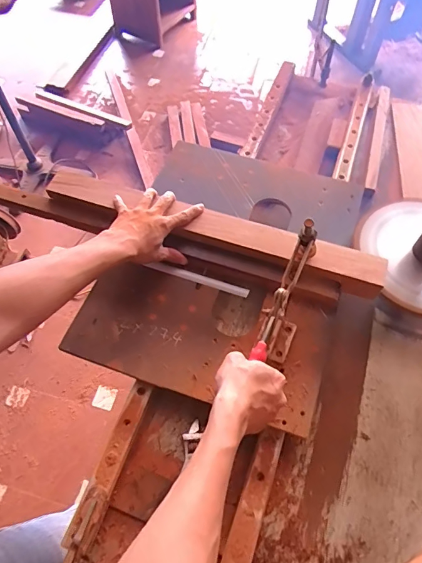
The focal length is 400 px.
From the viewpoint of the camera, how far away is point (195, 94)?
2.271 metres

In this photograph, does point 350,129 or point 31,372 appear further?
point 31,372

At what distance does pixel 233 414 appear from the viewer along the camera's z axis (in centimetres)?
41.8

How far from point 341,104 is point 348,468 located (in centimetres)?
82.6

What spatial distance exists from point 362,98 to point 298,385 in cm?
74.5

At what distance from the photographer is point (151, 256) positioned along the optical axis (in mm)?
629

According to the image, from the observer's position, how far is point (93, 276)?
0.528m

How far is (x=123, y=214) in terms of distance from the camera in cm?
63.7

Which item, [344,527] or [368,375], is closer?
[344,527]

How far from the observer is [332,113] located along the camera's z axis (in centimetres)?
94.4

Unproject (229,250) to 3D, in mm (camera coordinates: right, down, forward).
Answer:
(31, -52, 671)

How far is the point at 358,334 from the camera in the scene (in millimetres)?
686

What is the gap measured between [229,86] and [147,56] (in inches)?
21.48

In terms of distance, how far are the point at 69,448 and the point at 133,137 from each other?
1.439m

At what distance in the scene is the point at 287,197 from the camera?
0.770 metres

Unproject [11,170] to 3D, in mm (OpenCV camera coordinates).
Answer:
(-918, -509, 1825)

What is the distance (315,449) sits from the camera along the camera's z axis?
59.8 cm

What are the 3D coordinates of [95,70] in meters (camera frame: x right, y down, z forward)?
(-0.677, -1.235, 2.325)

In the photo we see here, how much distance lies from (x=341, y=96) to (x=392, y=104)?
0.126 meters

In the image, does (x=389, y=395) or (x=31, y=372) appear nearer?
(x=389, y=395)

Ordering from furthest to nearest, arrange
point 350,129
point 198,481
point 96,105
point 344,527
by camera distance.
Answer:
point 96,105 > point 350,129 > point 344,527 > point 198,481

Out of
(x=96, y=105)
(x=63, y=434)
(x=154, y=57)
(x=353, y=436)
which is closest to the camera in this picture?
(x=353, y=436)

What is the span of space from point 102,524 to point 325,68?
3.472 ft
